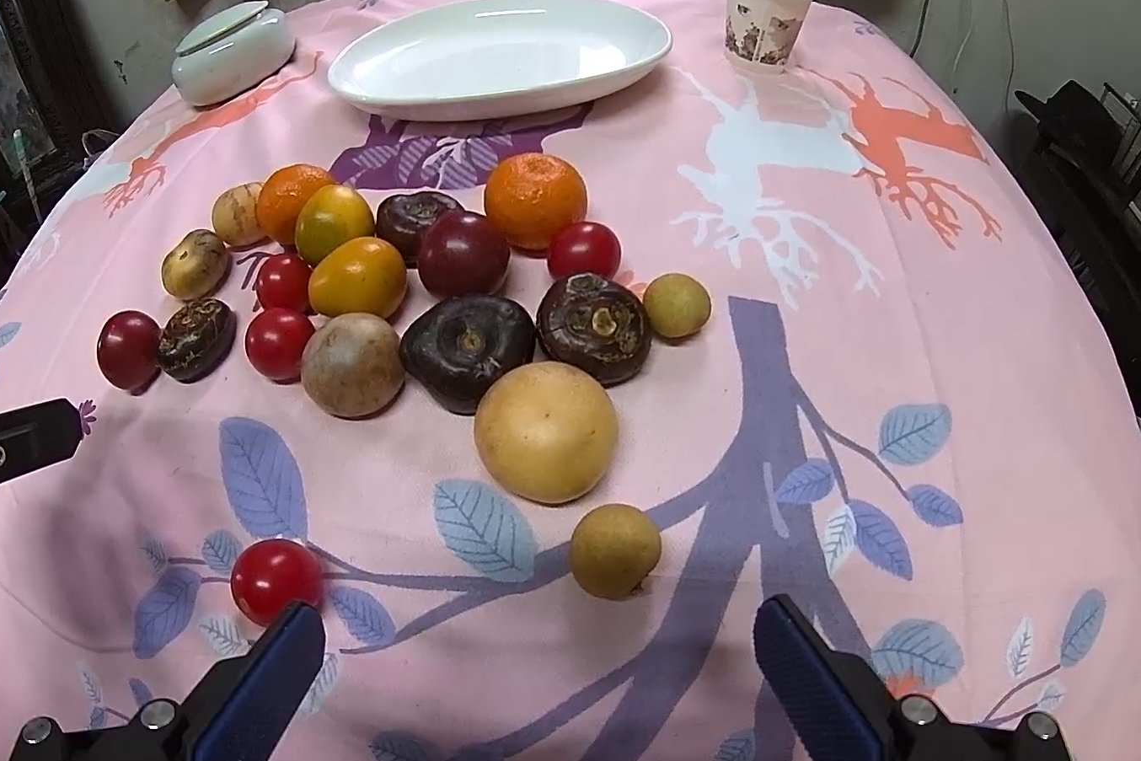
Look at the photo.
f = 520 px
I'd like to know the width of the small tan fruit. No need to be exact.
approximately 3 cm
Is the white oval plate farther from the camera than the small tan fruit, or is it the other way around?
the white oval plate
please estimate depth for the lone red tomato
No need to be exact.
approximately 14 cm
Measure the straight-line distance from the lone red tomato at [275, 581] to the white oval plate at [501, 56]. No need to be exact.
approximately 40 cm
